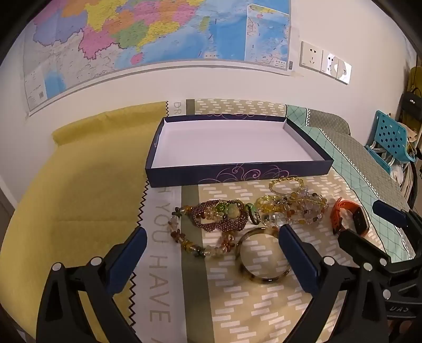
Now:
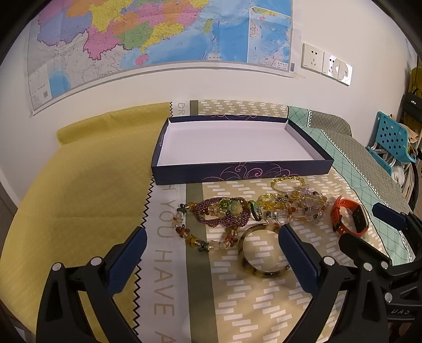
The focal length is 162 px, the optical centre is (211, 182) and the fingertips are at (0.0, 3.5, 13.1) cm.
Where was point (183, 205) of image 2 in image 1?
[178, 208]
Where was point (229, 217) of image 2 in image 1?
[226, 221]
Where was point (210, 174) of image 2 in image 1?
[206, 176]
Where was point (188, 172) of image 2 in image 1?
[184, 174]
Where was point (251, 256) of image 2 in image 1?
[249, 262]
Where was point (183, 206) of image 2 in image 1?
[178, 209]
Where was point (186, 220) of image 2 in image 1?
[181, 224]
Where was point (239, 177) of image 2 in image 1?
[236, 179]
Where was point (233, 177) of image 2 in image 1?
[230, 179]
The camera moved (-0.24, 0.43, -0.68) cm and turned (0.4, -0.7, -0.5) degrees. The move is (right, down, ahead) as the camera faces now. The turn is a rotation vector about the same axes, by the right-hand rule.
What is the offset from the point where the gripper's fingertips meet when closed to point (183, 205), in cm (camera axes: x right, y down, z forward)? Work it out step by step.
Match in image 1: (178, 208)
Lens distortion: small
With the camera's turn undone = (178, 208) rotated by (-0.4, 0.7, 0.5) degrees = (180, 209)
Parallax in y = 209 - 205 = 4 px, too small to triangulate
Depth ~ 18.5 cm
Right of the camera = (x - centre x) * depth / focal length = (183 - 211) * 18.5 / 162 = -3.2 cm
Down from the camera = (y - centre y) * depth / focal length = (205 - 182) * 18.5 / 162 = 2.6 cm
From the fingertips = (right, down, depth) - fingertips = (-3.2, 2.6, 18.5) - (0.0, 3.5, 13.1) = (-3.2, -0.9, 5.4) cm
Between the fingers? no
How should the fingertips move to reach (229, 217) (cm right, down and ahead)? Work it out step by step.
Match in image 1: (226, 221)
Lens distortion: small
With the camera's turn undone = (226, 221) rotated by (-0.4, 0.7, 0.5) degrees = (228, 222)
Parallax in y = 222 - 217 = 5 px, too small to triangulate
Depth ~ 17.9 cm
Right of the camera = (x - centre x) * depth / focal length = (229 - 211) * 17.9 / 162 = 2.0 cm
Down from the camera = (y - centre y) * depth / focal length = (217 - 182) * 17.9 / 162 = 3.9 cm
From the fingertips = (right, down, depth) - fingertips = (2.0, 3.9, 17.9) - (0.0, 3.5, 13.1) = (2.0, 0.4, 4.8) cm
Between the fingers? no
